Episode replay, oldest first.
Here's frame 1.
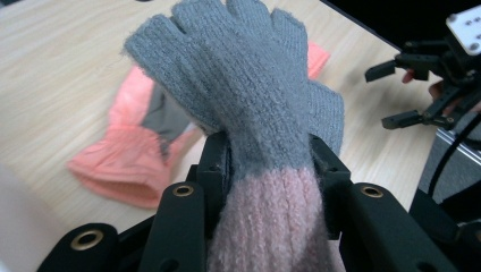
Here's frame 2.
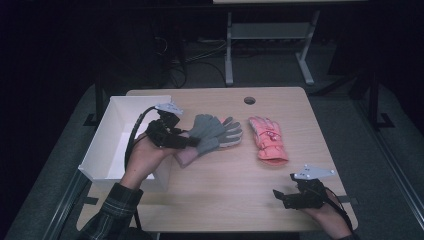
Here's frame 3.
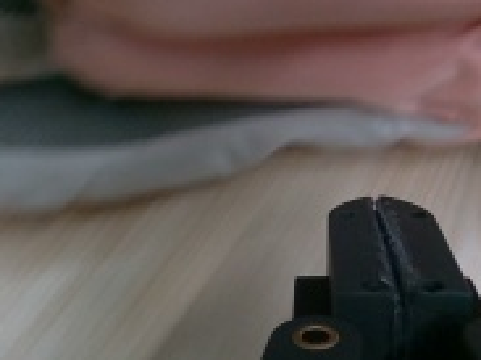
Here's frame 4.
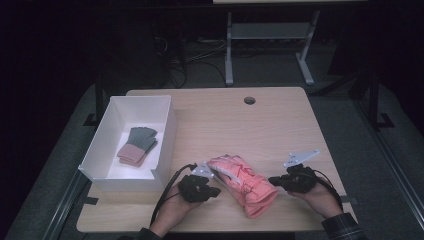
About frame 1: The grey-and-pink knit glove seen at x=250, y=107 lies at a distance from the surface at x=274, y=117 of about 1.0 centimetres.
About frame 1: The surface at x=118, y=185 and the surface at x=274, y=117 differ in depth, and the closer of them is the surface at x=274, y=117.
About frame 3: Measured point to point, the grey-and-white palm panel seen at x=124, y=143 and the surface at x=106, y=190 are 1.1 centimetres apart.
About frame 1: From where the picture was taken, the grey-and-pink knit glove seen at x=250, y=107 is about 8.7 centimetres away.
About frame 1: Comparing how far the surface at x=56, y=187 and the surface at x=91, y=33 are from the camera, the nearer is the surface at x=56, y=187.
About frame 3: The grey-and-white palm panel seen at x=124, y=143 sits 11.8 centimetres from the camera.
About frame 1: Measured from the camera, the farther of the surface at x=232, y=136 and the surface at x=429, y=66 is the surface at x=429, y=66.
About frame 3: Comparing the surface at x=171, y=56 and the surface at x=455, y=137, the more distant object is the surface at x=455, y=137.
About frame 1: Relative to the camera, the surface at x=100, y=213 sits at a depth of 24.9 centimetres.
